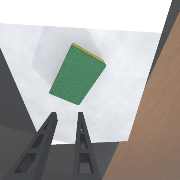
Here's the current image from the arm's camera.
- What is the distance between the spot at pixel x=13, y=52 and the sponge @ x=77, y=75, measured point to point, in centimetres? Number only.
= 12.3
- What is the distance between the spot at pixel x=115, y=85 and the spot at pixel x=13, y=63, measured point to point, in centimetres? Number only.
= 21.3
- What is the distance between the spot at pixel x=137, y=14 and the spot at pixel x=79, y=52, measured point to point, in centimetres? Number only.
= 11.1
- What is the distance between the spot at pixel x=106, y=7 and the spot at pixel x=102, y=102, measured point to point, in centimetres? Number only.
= 18.7
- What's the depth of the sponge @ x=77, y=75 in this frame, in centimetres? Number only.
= 19.6
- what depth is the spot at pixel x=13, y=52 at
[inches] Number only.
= 7.6
